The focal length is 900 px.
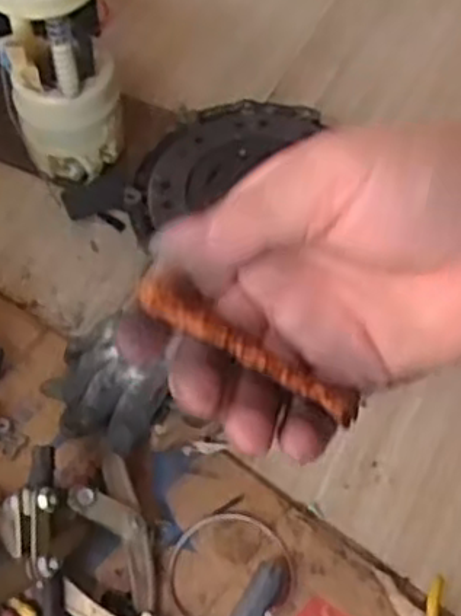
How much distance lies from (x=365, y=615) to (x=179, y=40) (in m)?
0.735

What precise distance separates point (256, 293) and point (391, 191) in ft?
0.220

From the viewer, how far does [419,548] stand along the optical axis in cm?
74.9

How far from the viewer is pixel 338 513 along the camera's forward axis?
0.767m

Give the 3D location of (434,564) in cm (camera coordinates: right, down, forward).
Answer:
(16.9, 21.3, 73.9)

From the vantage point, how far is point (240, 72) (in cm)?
114.7

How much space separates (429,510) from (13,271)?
1.517 ft

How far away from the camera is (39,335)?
34.41 inches

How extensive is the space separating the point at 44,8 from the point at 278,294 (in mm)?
594

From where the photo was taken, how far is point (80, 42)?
91.0 cm

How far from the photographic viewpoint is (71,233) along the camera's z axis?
0.945 meters

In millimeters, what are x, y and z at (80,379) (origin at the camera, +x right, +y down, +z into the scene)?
(-129, 62, 774)

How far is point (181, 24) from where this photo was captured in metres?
1.168

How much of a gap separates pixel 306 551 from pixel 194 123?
47.1 centimetres

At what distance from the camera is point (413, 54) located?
3.554 ft

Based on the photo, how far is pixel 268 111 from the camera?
98.5 cm

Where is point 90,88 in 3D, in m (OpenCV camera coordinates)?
(-0.139, -0.215, 0.919)

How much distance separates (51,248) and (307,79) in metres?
0.372
